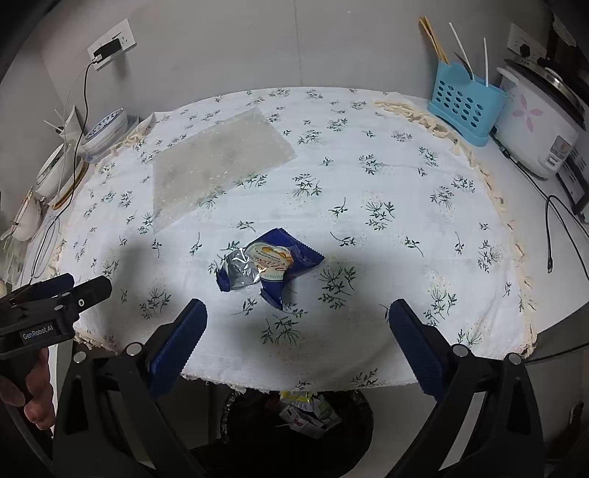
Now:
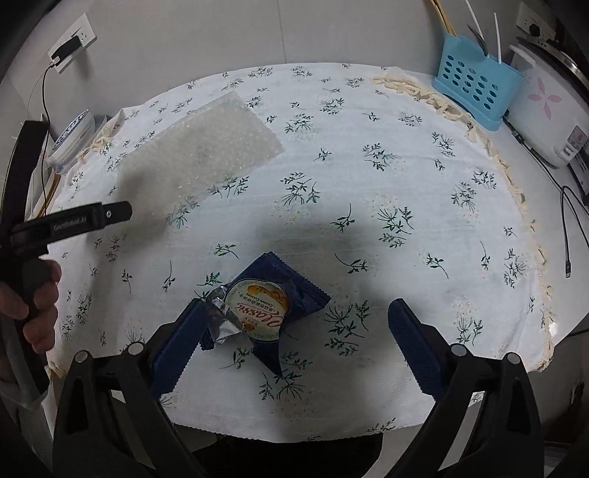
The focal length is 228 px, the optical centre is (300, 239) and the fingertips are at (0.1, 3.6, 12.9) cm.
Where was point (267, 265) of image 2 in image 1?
[278, 235]
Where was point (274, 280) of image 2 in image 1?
[282, 245]
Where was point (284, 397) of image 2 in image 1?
[281, 342]
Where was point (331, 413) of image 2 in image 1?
[320, 358]
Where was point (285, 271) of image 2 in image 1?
[291, 240]
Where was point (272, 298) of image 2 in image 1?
[280, 255]
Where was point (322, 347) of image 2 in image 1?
[316, 300]
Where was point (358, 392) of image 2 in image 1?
[345, 342]
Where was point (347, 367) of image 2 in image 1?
[336, 319]
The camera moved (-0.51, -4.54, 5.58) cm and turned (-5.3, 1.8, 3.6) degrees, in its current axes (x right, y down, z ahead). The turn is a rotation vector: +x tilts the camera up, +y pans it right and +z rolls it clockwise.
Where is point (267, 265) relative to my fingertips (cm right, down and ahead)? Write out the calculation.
Match in image 1: (278, 235)
Lens distortion: small
Corrected for the turn = (278, 235) rotated by (5.3, -1.8, -3.6) degrees = (270, 215)
Shift in y = 215 − 265 = -50 px
Pixels from centre = 215 − 239 = -24 px
Depth = (focal length × move down − pixels from centre × move ahead) / shift = (228 × (-4.54) − (-24) × 5.58) / (-50) = (-1035.12 − (-133.92)) / (-50) = -901.2 / (-50) = 18.0 cm
Right of the camera = (x − centre x) × depth / focal length = (267 − 300) × 18.0 / 228 = -2.6 cm
Down from the camera = (y − centre y) × depth / focal length = (265 − 239) × 18.0 / 228 = 2.1 cm
Offset = (right, down, depth) − fingertips = (-2.6, 2.1, 18.0) − (0.1, 3.6, 12.9) = (-2.7, -1.5, 5.1) cm
Between the fingers? no
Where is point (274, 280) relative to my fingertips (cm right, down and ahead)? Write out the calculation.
Match in image 1: (282, 245)
Lens distortion: small
Corrected for the turn = (282, 245) rotated by (5.3, -1.8, -3.6) degrees = (274, 225)
Shift in y = 225 − 280 = -55 px
Pixels from centre = 225 − 239 = -14 px
Depth = (focal length × move down − pixels from centre × move ahead) / shift = (228 × (-4.54) − (-14) × 5.58) / (-55) = (-1035.12 − (-78.12)) / (-55) = -957 / (-55) = 17.4 cm
Right of the camera = (x − centre x) × depth / focal length = (274 − 300) × 17.4 / 228 = -2.0 cm
Down from the camera = (y − centre y) × depth / focal length = (280 − 239) × 17.4 / 228 = 3.1 cm
Offset = (right, down, depth) − fingertips = (-2.0, 3.1, 17.4) − (0.1, 3.6, 12.9) = (-2.1, -0.5, 4.5) cm
Between the fingers? no
